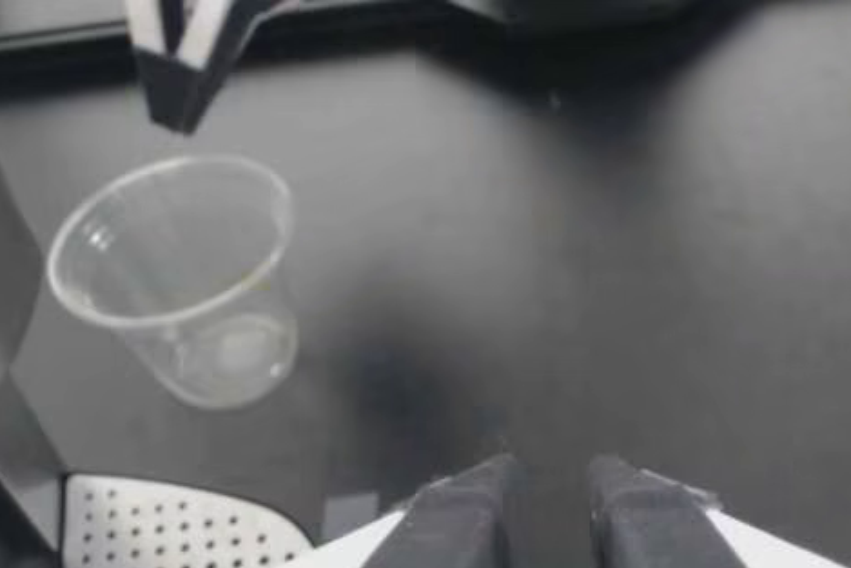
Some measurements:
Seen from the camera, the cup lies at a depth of 477 millimeters.
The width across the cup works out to 82 millimeters.
